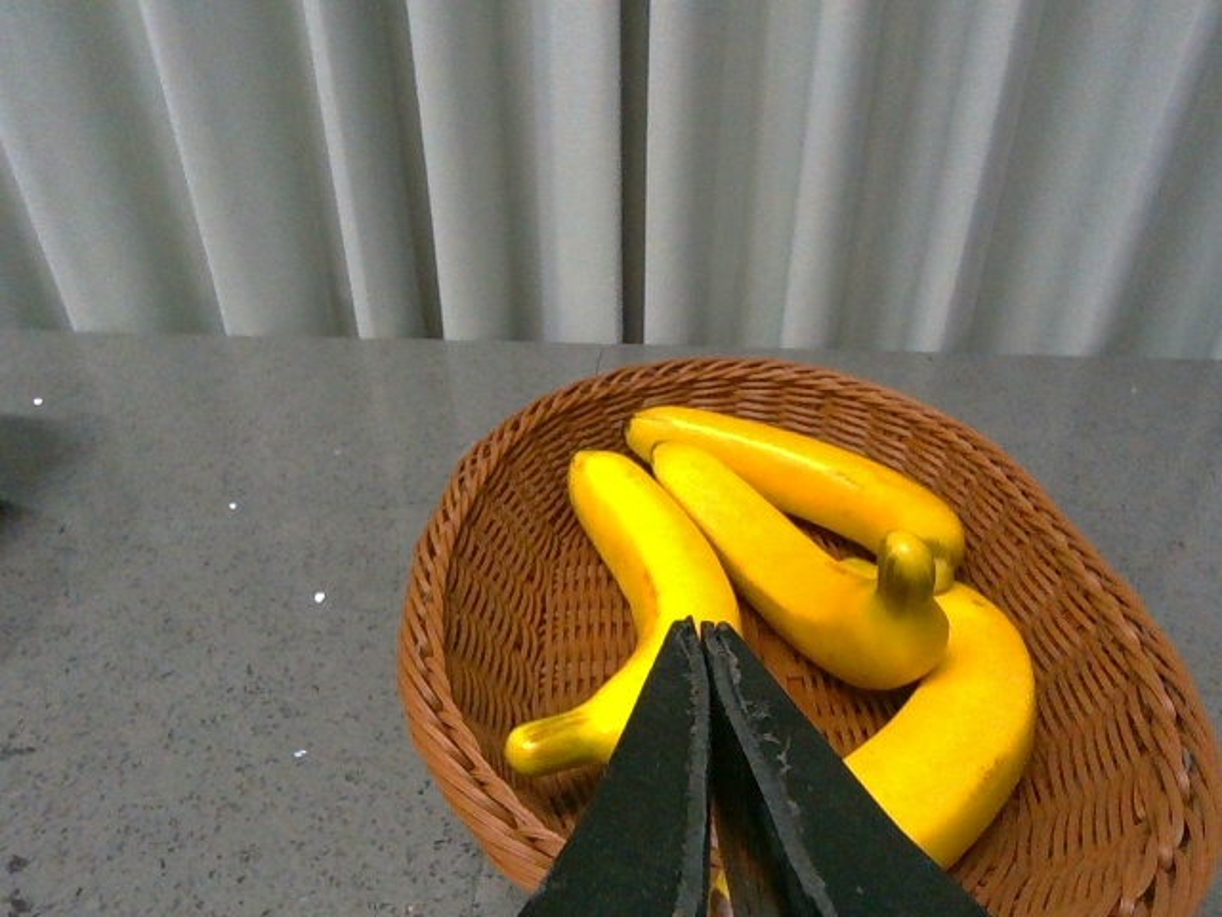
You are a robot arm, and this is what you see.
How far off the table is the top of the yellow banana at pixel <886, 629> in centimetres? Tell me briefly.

Its top is 10.2 cm up.

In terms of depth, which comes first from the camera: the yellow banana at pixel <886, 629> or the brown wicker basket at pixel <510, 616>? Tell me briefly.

The yellow banana, it seems.

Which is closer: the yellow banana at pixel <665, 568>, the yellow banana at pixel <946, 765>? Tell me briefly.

The nearer one is the yellow banana at pixel <946, 765>.

